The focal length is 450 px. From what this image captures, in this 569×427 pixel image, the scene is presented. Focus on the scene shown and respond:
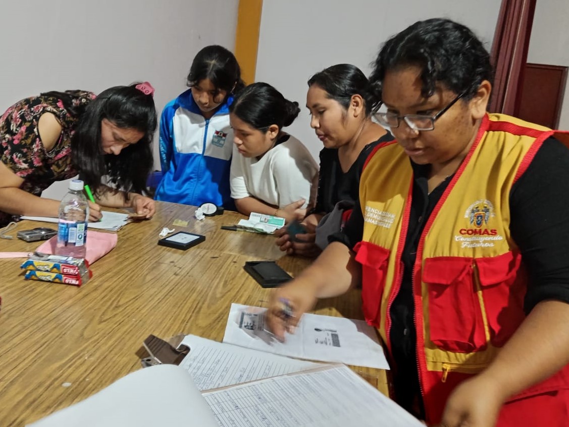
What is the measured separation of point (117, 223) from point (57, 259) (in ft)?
1.70

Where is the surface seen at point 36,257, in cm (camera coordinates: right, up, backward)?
(-61, -11, -109)

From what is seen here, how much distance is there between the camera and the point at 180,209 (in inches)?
77.4

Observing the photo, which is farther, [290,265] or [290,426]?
[290,265]

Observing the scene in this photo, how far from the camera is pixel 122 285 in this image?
1.11 meters

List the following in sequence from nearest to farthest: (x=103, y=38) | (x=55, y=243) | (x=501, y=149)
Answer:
(x=501, y=149) → (x=55, y=243) → (x=103, y=38)

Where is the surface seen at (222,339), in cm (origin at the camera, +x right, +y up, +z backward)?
(-13, -26, -92)

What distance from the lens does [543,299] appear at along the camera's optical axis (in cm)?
77

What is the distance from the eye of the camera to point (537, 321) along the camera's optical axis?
2.48ft

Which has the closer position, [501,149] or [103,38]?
[501,149]

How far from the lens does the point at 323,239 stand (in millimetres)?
1422

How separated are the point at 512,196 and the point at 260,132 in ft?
4.40

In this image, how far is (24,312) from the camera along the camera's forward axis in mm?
921

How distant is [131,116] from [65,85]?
0.88m

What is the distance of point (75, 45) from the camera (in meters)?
2.28

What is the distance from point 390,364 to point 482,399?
29 cm

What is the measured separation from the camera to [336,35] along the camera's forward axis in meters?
3.80

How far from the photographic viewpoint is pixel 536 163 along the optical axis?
0.81 m

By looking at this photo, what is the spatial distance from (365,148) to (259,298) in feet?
2.59

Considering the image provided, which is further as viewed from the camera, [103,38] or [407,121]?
[103,38]

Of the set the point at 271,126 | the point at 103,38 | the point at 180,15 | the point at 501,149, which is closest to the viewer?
the point at 501,149

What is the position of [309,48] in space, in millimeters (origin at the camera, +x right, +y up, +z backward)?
(213, 1400, -3852)

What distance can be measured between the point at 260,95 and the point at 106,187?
79cm
